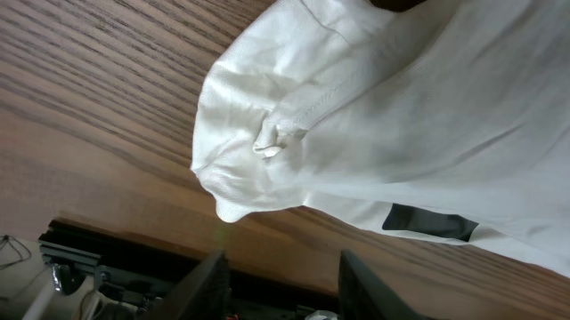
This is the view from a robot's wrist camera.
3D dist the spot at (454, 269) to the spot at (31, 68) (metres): 0.35
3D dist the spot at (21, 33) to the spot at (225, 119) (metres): 0.10
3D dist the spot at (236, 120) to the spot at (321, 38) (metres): 0.05
